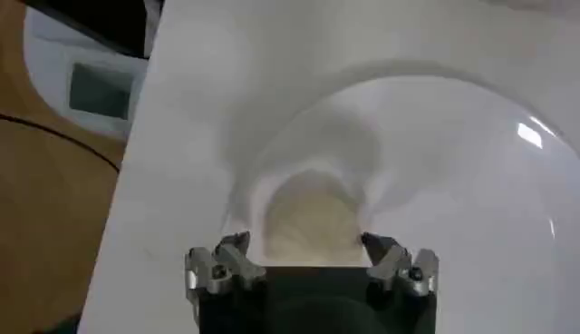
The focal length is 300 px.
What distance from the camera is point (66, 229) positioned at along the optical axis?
1073 mm

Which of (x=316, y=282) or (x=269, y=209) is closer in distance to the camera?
(x=316, y=282)

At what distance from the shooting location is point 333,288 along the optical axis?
130 millimetres

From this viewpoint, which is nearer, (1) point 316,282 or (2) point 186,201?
(1) point 316,282

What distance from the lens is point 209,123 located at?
27.0 cm

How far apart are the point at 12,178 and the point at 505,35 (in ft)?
4.837

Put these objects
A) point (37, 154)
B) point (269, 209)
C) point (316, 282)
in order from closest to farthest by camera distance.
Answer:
point (316, 282)
point (269, 209)
point (37, 154)

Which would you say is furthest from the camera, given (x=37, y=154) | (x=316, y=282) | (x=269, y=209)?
(x=37, y=154)

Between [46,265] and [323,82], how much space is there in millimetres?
1282

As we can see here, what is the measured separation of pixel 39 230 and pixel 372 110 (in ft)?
4.300

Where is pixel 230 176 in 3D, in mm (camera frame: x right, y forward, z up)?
(-56, 267, -3)

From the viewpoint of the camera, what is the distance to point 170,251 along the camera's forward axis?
0.863 ft

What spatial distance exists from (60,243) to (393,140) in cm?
126.6

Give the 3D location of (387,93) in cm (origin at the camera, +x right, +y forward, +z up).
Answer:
(8.0, 25.6, 6.7)

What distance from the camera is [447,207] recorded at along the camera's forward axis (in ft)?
0.858

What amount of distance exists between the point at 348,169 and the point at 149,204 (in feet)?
0.583

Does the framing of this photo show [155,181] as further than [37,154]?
No

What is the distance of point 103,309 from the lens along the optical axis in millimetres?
259

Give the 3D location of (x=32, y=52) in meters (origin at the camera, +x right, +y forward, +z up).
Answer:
(-0.728, 0.827, 0.335)

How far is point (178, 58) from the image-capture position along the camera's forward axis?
0.273 m

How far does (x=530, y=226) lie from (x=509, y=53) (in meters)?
0.158

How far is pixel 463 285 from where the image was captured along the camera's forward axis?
259 mm

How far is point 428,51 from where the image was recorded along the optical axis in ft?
0.903
